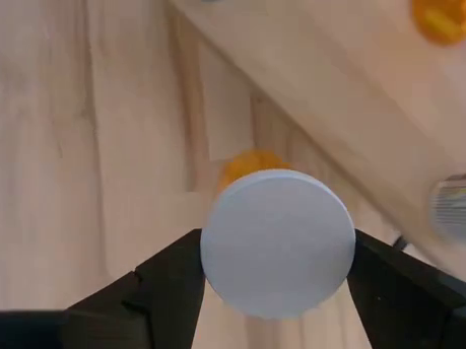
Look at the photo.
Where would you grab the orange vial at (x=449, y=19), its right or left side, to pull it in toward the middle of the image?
left

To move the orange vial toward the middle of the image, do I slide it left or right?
left

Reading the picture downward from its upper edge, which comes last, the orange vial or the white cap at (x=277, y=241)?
the white cap

